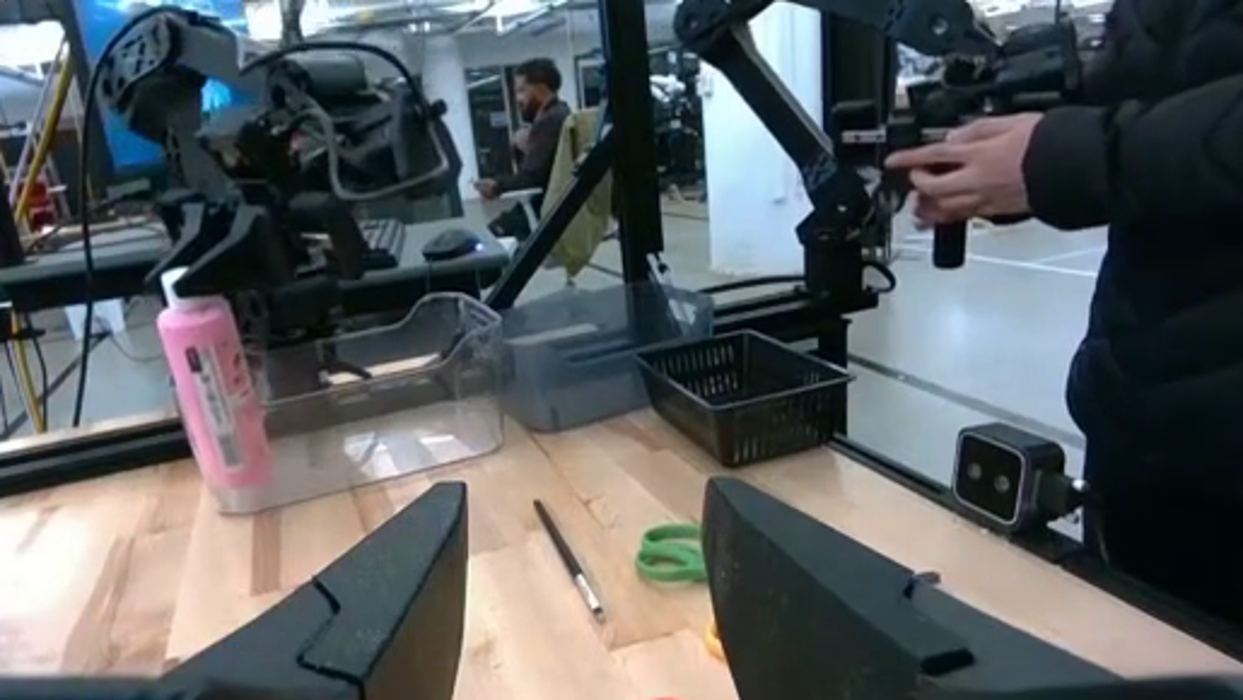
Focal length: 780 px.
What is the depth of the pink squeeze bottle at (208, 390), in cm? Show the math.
Real span ≈ 5.3 cm
Edge pixels: (179, 399), (251, 378)
Span in the image = √((251 - 179)² + (399 - 378)²) = 75 px
Depth = focal length × real span / span in the image = 780 × 5.3 / 75 = 55.1 cm
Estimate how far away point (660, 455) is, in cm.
58.6
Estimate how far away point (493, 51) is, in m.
4.08
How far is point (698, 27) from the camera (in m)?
0.82
